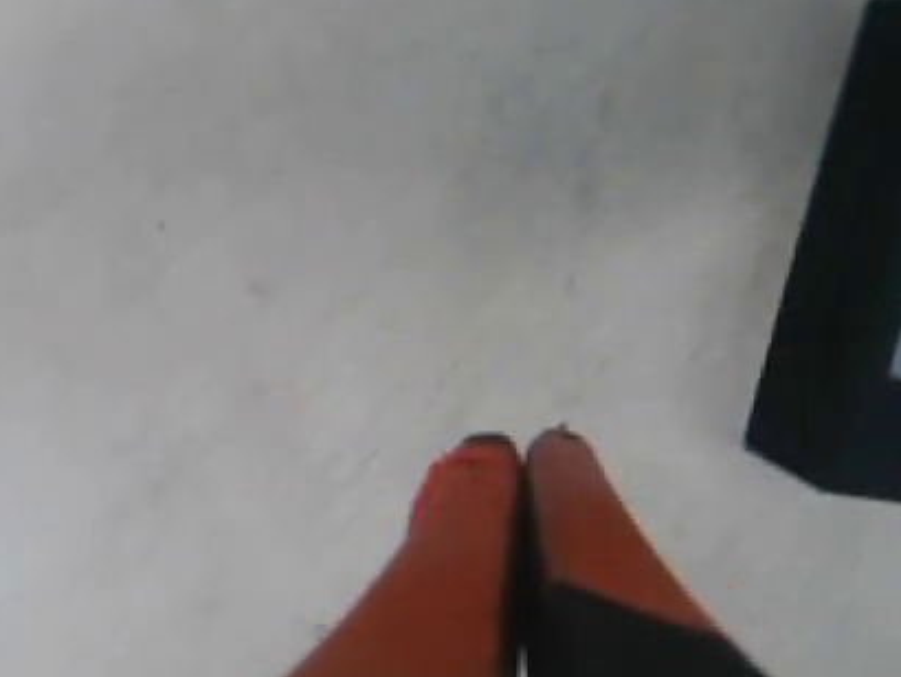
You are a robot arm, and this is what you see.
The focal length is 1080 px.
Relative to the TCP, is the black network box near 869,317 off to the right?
Yes
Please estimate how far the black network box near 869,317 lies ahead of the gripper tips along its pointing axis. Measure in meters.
Around 0.063 meters
